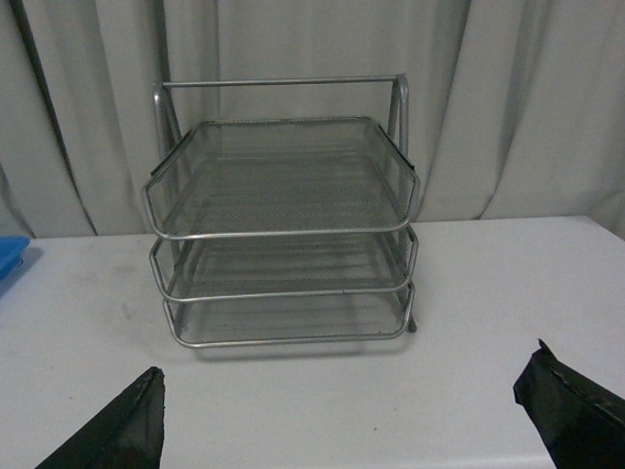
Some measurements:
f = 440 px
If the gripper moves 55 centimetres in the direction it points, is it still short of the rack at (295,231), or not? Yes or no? no
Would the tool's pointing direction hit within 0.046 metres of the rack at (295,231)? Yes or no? no
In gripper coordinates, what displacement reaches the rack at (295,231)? 0.4 centimetres left / 10.2 centimetres down / 29.2 centimetres forward
